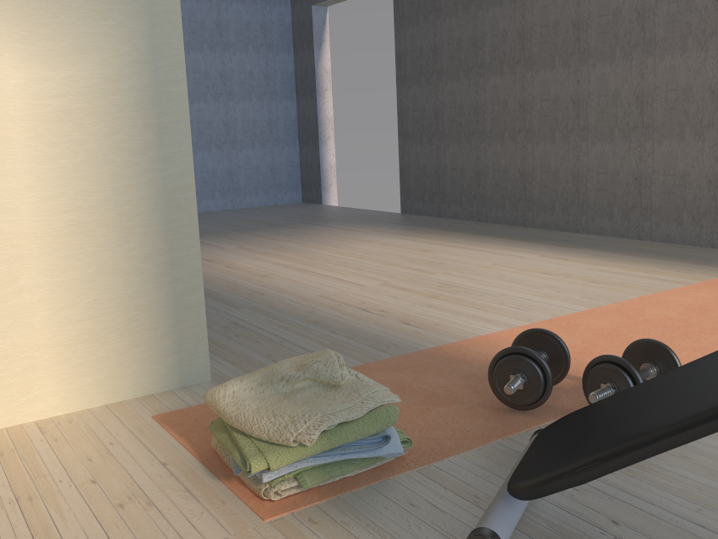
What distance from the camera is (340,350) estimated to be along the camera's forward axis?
2.65 m

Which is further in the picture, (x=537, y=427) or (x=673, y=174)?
(x=673, y=174)

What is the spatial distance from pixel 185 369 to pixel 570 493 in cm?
126

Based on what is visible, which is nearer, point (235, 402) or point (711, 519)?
point (711, 519)

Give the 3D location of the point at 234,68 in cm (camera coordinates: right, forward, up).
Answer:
(-130, 780, 210)

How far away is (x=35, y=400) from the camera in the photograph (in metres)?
2.10

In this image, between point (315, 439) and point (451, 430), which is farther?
point (451, 430)

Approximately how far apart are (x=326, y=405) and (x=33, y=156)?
107cm

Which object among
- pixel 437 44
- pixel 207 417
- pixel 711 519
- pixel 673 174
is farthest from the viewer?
pixel 437 44

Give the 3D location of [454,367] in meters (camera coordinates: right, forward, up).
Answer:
(0.30, 2.39, -0.31)

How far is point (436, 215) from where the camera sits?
6.43m

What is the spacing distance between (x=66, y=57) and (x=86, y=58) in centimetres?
5

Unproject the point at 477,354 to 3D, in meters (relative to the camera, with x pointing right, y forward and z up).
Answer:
(0.40, 2.52, -0.29)

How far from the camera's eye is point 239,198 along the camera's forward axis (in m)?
8.02

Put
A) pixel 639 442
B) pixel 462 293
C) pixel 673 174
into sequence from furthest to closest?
pixel 673 174, pixel 462 293, pixel 639 442

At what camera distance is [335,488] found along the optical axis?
1620 millimetres

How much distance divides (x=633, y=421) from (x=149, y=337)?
146 centimetres

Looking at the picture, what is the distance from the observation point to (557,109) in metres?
5.14

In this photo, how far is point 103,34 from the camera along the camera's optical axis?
2070 millimetres

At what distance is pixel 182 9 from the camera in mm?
7426

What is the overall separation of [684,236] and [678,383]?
3403mm

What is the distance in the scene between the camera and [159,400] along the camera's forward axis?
7.31ft

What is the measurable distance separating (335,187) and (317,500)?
22.0ft
